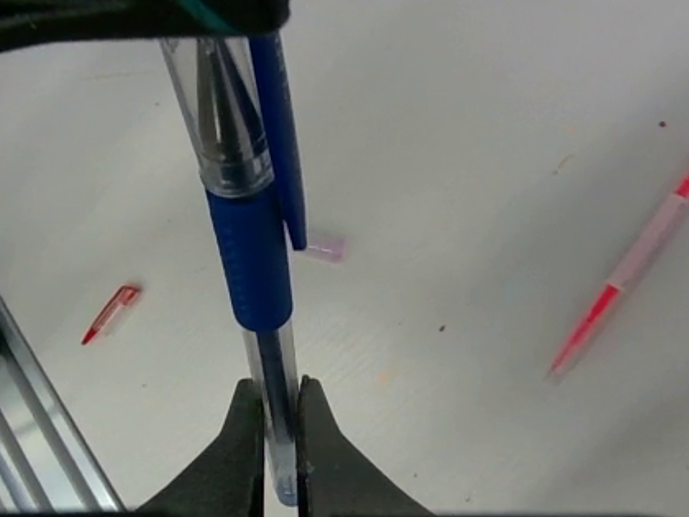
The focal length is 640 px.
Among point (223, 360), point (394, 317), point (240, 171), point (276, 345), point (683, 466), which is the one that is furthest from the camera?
point (223, 360)

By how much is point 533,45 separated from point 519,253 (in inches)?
4.25

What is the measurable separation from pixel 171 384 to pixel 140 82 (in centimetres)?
20.0

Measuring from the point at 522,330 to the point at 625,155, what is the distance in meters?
0.094

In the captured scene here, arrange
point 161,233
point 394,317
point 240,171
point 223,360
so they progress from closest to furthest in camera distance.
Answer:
point 240,171 → point 394,317 → point 223,360 → point 161,233

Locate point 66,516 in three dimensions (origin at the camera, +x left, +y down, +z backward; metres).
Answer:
(0.016, 0.014, -0.034)

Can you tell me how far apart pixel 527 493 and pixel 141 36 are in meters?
0.282

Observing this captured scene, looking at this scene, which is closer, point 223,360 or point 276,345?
point 276,345

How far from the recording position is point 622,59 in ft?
1.061

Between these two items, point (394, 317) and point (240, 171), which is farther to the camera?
point (394, 317)

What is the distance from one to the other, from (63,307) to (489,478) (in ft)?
0.918

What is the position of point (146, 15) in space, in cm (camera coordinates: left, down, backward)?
(1.9, -2.3, -6.0)

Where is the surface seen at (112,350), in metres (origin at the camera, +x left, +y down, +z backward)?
(0.143, 0.056, -0.381)

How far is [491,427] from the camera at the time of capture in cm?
30.3

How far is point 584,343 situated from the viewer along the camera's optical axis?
0.973ft

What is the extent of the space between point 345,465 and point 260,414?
31 mm

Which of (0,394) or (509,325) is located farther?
(0,394)

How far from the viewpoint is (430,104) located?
35.1cm

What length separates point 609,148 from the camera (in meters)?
0.316

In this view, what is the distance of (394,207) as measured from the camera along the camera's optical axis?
0.344 metres

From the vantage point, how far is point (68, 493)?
36.8cm

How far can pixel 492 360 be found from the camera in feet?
1.016

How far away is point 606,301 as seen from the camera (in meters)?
0.296
